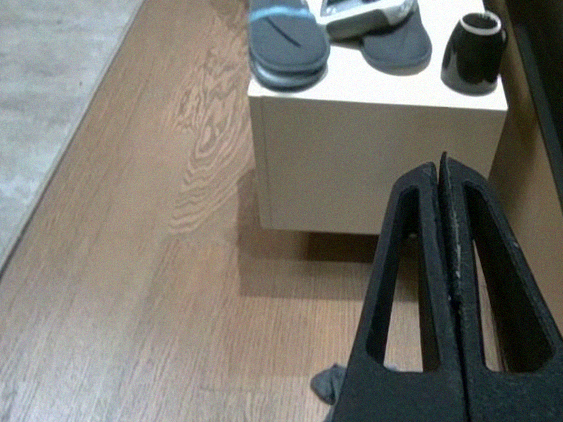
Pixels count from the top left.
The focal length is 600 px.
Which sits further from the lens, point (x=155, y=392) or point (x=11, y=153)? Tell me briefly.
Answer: Point (x=11, y=153) is further away.
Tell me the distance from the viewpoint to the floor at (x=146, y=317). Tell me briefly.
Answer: 1089 mm.
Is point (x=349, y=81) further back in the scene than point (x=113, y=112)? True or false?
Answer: False
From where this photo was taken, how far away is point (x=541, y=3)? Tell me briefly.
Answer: Point (x=541, y=3) sits about 884 mm away.
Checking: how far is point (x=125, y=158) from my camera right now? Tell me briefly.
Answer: About 1355 mm.
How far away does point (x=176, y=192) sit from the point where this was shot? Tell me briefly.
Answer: About 1288 mm.
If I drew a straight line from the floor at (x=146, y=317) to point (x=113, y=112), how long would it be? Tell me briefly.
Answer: About 576 mm.
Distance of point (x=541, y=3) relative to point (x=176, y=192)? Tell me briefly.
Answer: ~796 mm
